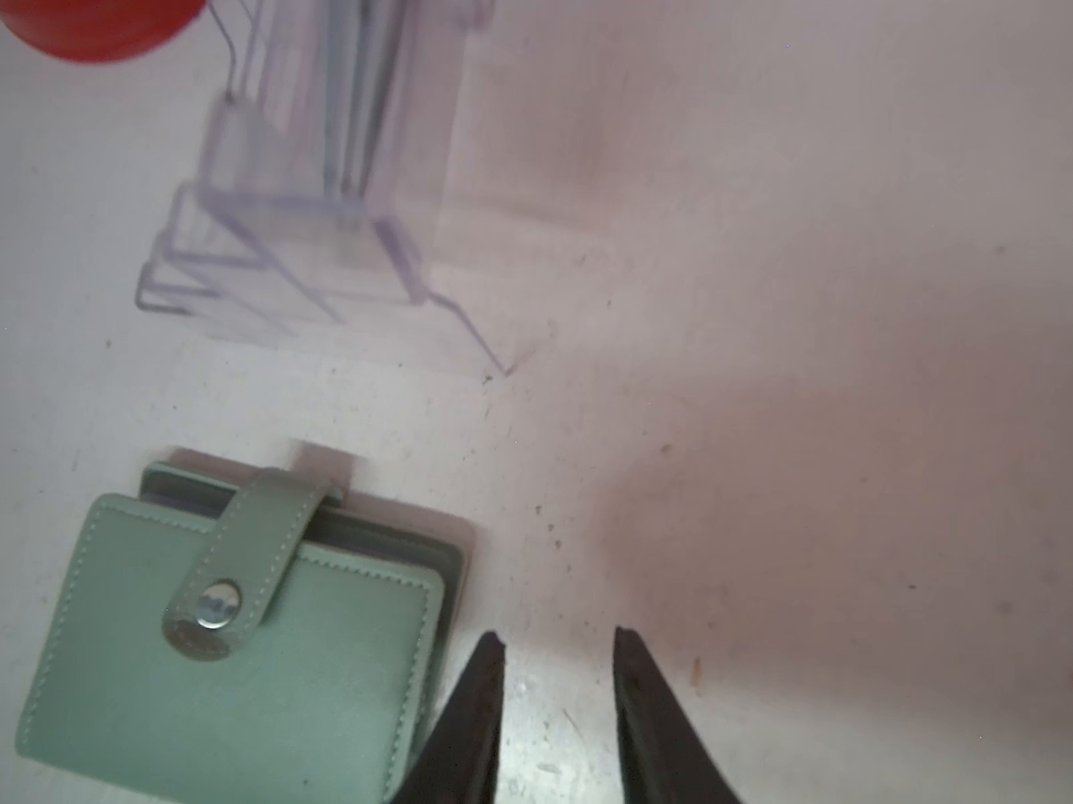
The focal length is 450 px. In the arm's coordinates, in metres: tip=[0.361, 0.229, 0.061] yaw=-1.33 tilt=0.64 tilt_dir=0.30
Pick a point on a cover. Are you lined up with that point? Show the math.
Cover: at (235, 641)
Spot straight below the gripper: (555, 604)
Gap right in the image ~ -0.081 m
Gap up in the image ~ -0.003 m
Image right, in the arm's axes = (cos(yaw), sin(yaw)) = (cos(-1.33), sin(-1.33)) = (0.238, -0.971)
Image up, in the arm's axes = (-sin(yaw), cos(yaw)) = (0.971, 0.238)
Move = gap right * image right + gap up * image up = -0.081 * (0.238, -0.971) + (-0.003) * (0.971, 0.238) = (-0.022, 0.078) m
Target = tip + move = (0.361, 0.229) + (-0.022, 0.078) = (0.339, 0.307) m
Length of the move = sqrt((-0.022)**2 + 0.078**2) = 0.081 m
Lined up (within 0.02 m)? 0.081 >= 0.02, so no
